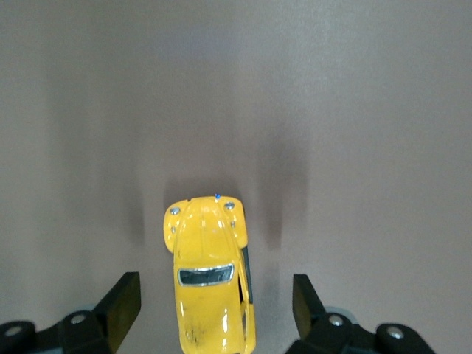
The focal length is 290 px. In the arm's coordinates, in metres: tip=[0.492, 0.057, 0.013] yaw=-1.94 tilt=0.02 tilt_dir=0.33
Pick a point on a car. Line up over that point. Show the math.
Car: pixel (211, 284)
Going straight down, the gripper lands at: (219, 282)
Offset right in the image ≈ -0.002 m
Offset up in the image ≈ 0.008 m
Image right, in the arm's axes = (cos(yaw), sin(yaw)) = (cos(-1.94), sin(-1.94)) = (-0.361, -0.933)
Image up, in the arm's axes = (-sin(yaw), cos(yaw)) = (0.933, -0.361)
Move = offset right × image right + offset up × image up = -0.002 × (-0.361, -0.933) + 0.008 × (0.933, -0.361) = (0.008, -0.001) m
New position = tip + move = (0.492, 0.057) + (0.008, -0.001) = (0.500, 0.056) m
Length of the move = √(0.008² + (-0.001)²) = 0.008 m
Lined up to begin with (within 0.02 m)? 0.008 < 0.02, so yes
